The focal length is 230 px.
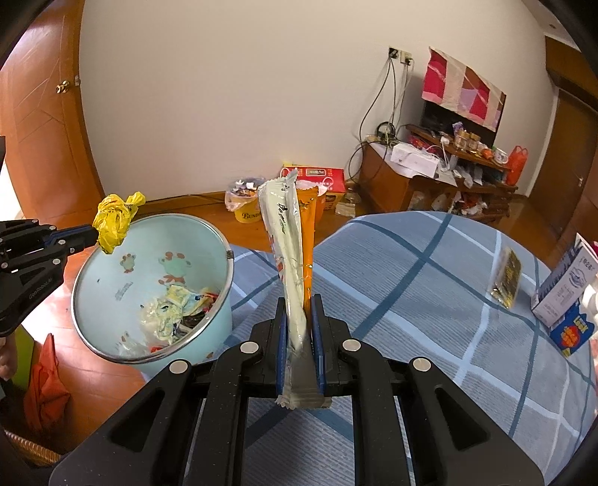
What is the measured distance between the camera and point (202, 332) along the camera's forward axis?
0.18 m

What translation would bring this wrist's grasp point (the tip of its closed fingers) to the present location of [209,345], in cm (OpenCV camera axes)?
(-8.7, 6.3, 7.3)

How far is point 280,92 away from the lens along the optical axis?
1056 mm

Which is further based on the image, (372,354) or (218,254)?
(218,254)

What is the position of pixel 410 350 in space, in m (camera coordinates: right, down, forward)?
(0.099, 0.091, 0.166)

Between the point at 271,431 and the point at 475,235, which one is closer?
the point at 271,431

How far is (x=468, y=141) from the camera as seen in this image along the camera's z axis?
1007mm

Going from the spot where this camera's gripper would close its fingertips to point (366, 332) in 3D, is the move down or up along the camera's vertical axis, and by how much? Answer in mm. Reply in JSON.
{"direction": "down", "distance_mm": 37}

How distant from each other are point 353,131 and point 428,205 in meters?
0.65

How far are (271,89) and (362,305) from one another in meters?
1.24

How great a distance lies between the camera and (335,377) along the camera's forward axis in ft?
0.21

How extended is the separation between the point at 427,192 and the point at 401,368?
130.9cm

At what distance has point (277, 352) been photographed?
77mm

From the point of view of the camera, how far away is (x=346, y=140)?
1.33m

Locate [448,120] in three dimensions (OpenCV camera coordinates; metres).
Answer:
(1.030, -0.840, 1.141)

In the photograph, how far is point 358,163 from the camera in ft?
4.73

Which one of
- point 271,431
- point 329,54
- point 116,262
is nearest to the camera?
point 271,431

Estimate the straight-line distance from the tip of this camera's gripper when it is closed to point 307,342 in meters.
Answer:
0.03

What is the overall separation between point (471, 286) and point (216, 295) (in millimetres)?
366

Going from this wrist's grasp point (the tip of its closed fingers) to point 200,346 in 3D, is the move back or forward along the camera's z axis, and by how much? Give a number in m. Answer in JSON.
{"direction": "forward", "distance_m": 0.059}

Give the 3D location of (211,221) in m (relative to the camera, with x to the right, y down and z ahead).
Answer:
(-0.487, -0.139, 1.270)

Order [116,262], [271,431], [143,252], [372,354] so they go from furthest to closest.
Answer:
[143,252] > [116,262] > [271,431] > [372,354]

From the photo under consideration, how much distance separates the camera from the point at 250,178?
1.28 m

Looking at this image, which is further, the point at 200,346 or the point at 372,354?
the point at 200,346

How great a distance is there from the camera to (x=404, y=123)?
1278 mm

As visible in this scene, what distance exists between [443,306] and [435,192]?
120.2 cm

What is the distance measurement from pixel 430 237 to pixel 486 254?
4.39 inches
